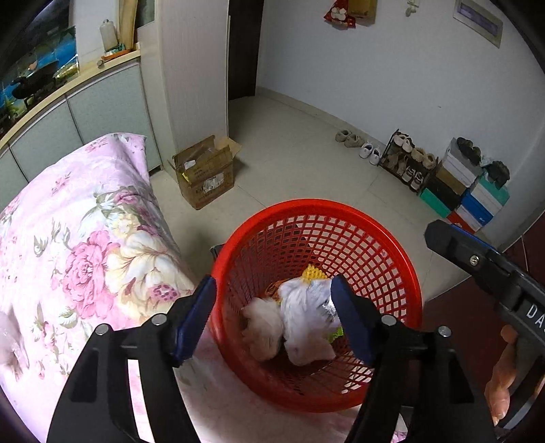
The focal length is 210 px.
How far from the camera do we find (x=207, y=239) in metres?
0.934

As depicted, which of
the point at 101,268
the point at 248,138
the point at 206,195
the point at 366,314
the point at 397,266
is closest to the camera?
the point at 366,314

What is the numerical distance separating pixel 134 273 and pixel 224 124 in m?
1.028

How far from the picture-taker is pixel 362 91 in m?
1.330

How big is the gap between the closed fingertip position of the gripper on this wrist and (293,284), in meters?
0.134

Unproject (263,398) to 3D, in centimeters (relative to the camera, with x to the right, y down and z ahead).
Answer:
(-0.6, 11.7, 10.8)

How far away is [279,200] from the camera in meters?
1.113

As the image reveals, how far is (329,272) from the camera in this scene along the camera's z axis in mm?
292

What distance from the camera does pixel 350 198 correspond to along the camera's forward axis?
118.3 centimetres

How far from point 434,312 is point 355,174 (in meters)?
1.005

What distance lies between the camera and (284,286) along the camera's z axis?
0.850ft

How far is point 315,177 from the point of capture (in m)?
1.253

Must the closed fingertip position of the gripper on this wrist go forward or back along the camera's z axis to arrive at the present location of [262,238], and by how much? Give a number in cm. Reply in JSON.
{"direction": "forward", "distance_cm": 8.7}

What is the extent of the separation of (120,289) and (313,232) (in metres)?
0.218

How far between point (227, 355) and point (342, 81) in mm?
1915

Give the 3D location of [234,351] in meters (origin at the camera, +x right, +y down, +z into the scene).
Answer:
(-0.027, 0.089, 0.129)

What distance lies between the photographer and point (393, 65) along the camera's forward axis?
100.2 centimetres

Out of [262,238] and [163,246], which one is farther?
[262,238]

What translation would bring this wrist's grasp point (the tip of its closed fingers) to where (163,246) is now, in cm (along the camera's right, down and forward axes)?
(-9.8, -1.6, 4.1)

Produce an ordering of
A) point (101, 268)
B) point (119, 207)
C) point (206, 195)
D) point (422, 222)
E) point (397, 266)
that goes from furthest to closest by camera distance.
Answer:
point (422, 222)
point (206, 195)
point (397, 266)
point (119, 207)
point (101, 268)

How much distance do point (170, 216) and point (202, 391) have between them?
1012 mm

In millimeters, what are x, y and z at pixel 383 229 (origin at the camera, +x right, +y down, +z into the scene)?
(124, 3, 212)

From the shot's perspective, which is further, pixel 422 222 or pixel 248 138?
pixel 248 138

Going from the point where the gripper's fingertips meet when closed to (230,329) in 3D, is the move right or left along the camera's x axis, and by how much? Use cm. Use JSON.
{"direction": "left", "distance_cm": 3.4}

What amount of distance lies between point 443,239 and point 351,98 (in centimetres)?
183.0

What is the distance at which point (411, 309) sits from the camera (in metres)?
0.169

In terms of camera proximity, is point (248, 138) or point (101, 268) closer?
point (101, 268)
